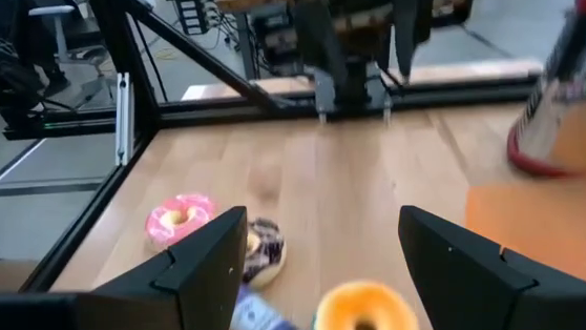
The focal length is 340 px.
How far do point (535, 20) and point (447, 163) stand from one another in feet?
13.137

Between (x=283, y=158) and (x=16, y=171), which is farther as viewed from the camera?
(x=16, y=171)

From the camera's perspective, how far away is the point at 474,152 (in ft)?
1.517

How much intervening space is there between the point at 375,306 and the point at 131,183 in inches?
14.88

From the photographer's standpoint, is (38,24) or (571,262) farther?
(38,24)

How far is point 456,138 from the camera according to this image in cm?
49.5

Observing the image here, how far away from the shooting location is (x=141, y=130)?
0.591 metres

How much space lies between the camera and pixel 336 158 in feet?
1.596

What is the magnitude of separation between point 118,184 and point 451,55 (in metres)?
3.075

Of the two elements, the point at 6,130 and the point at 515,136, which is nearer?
the point at 515,136

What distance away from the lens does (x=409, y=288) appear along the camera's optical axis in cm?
31.0

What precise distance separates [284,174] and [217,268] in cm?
39.1

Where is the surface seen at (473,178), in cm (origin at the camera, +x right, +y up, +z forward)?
(22.5, -1.6, 42.1)

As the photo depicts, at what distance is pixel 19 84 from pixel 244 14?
1.333 meters

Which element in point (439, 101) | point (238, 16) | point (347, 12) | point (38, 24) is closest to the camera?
point (347, 12)

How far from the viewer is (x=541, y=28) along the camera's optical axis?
10.490 feet

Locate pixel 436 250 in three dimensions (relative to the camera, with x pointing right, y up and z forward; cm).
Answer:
(3.6, -2.1, 8.4)

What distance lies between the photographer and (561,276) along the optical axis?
0.062m

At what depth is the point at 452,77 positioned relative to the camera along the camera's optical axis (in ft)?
2.157

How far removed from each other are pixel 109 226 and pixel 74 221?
0.050m

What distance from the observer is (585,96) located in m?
0.343

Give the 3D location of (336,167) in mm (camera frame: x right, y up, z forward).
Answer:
(60, -3, 468)

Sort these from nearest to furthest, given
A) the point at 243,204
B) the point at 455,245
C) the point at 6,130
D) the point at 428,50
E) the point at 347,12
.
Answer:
the point at 455,245
the point at 347,12
the point at 243,204
the point at 6,130
the point at 428,50
